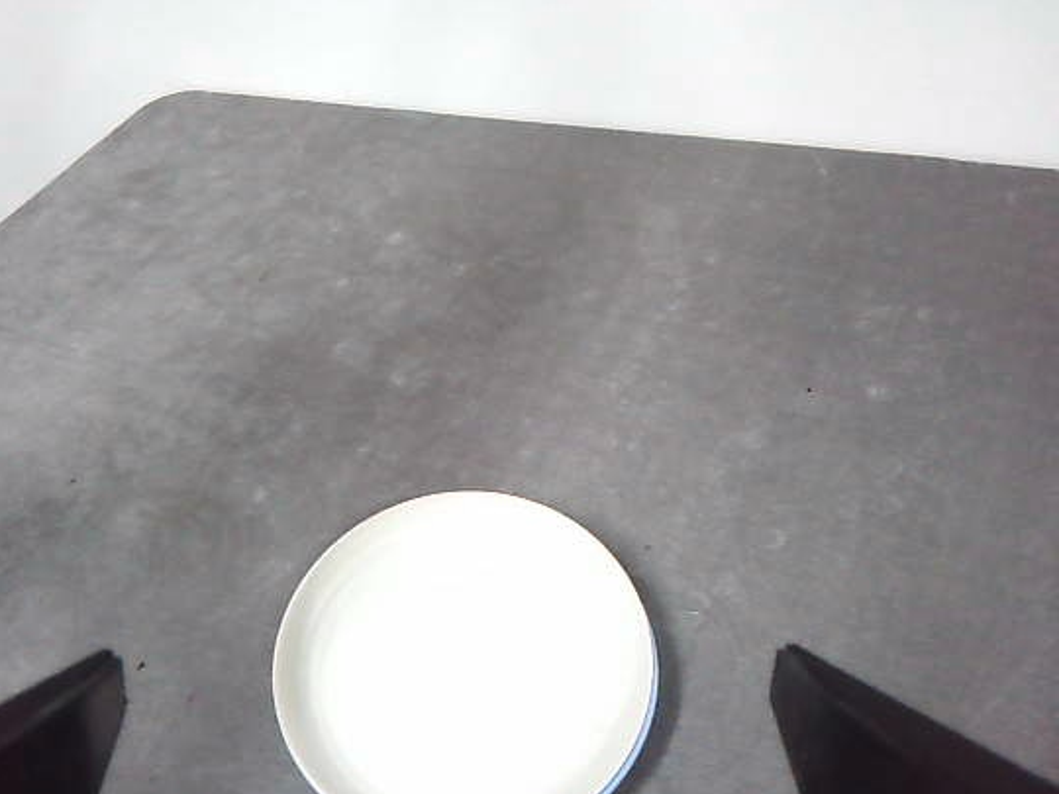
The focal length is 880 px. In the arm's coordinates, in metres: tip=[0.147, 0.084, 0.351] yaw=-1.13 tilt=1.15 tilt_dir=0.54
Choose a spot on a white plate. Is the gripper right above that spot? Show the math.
White plate: at (638, 738)
Going straight down, the gripper lands: below the picture
Offset right in the picture ≈ 0.029 m
Offset up in the picture ≈ 0.143 m
Picture right, in the arm's axes = (cos(yaw), sin(yaw)) = (cos(-1.13), sin(-1.13)) = (0.427, -0.904)
Picture up, in the arm's axes = (-sin(yaw), cos(yaw)) = (0.904, 0.427)
Move = offset right × picture right + offset up × picture up = 0.029 × (0.427, -0.904) + 0.143 × (0.904, 0.427) = (0.142, 0.035) m
New position = tip + move = (0.147, 0.084) + (0.142, 0.035) = (0.289, 0.119) m
Distance to move = √(0.142² + 0.035²) = 0.146 m
Lined up (within 0.02 m)? 0.146 ≥ 0.02, so no
